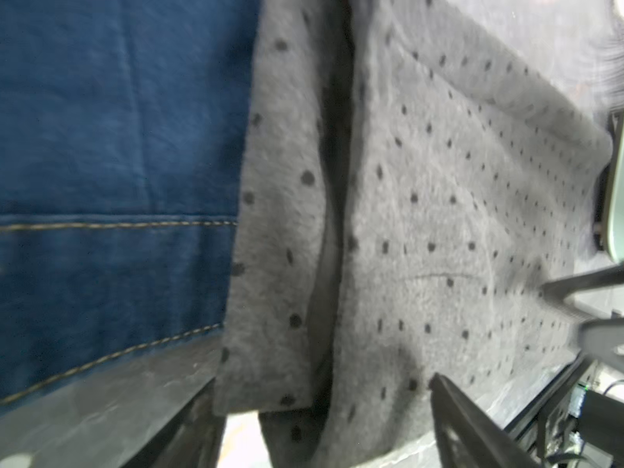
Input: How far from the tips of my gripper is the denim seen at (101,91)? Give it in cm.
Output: around 11.0 centimeters
